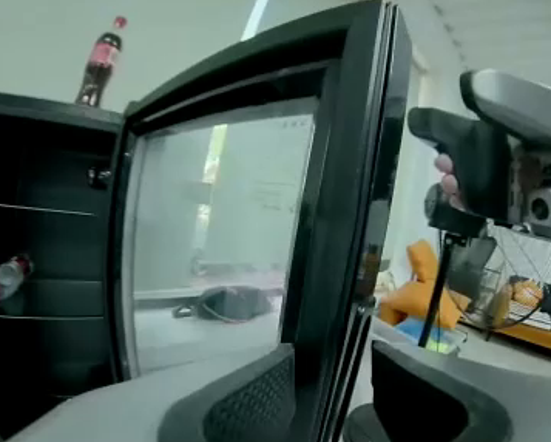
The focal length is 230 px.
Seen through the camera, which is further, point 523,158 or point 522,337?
point 522,337

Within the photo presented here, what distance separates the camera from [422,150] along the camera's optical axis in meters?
1.891

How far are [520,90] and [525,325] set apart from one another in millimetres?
2592

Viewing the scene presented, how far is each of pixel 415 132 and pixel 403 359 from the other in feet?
0.532

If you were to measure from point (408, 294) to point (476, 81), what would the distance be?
66.80 inches

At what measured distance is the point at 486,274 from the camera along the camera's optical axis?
1.697 m

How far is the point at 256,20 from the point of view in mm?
976

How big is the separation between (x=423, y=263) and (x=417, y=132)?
5.935 ft

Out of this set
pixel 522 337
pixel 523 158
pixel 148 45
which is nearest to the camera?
pixel 523 158

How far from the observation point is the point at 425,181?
1.867 m

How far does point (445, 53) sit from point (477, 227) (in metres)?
2.231

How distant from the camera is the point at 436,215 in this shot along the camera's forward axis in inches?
25.96

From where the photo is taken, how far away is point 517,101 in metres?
0.075

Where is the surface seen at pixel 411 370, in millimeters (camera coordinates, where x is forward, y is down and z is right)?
(61, 51, 44)

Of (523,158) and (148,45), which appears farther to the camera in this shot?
(148,45)

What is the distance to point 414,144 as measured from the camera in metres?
1.927

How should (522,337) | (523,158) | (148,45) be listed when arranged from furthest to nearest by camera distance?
(522,337) > (148,45) > (523,158)

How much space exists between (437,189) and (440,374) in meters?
0.787

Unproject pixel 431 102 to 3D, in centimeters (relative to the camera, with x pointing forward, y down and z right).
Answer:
(184.0, -120.4, 147.9)

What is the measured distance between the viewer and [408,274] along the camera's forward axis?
1.947 m

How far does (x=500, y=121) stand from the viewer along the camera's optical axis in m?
0.086

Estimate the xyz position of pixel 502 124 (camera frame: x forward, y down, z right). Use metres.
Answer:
(0.087, -0.057, 0.123)
